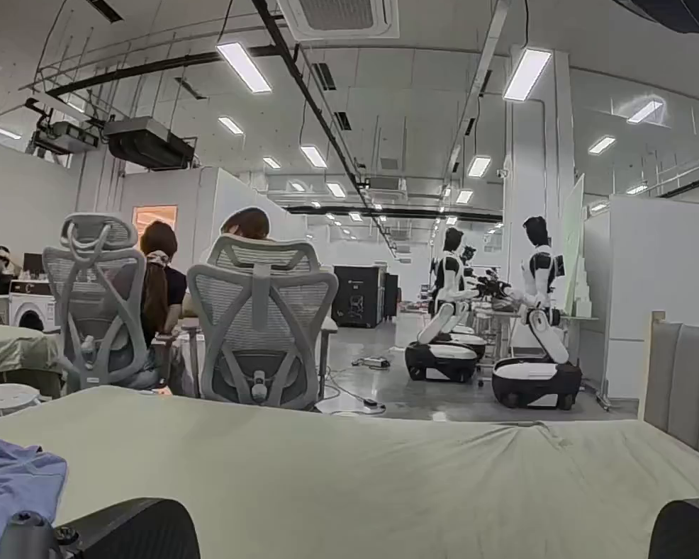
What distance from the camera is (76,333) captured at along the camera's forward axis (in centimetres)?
152.4

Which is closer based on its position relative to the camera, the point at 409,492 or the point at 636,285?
the point at 409,492

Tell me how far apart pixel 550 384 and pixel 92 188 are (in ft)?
24.903

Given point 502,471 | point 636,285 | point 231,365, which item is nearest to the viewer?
point 502,471

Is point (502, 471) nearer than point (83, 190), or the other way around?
point (502, 471)

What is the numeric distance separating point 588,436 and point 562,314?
8.737 ft

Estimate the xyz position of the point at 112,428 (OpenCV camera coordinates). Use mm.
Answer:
(-647, 376, 923)

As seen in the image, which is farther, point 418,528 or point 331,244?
point 331,244

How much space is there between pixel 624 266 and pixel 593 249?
31.0cm

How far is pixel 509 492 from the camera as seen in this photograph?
0.676 metres

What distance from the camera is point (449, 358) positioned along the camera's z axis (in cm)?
376.1

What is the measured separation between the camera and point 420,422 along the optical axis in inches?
44.83

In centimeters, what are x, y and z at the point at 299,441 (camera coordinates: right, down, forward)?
(-13.7, 40.5, 97.2)

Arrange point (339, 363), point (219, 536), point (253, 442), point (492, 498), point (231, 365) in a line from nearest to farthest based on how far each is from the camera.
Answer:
point (219, 536) → point (492, 498) → point (253, 442) → point (231, 365) → point (339, 363)

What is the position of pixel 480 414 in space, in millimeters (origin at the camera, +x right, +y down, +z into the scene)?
(914, 970, 2657)

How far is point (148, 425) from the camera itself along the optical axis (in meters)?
0.986

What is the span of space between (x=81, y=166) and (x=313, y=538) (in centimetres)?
782.5

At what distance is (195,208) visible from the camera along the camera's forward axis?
626.9 centimetres

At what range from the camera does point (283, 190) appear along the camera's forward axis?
7290 mm

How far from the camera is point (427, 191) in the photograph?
6665 millimetres

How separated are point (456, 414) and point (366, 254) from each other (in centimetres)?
451.2

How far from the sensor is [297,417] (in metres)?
1.154

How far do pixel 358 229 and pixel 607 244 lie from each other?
4640 millimetres
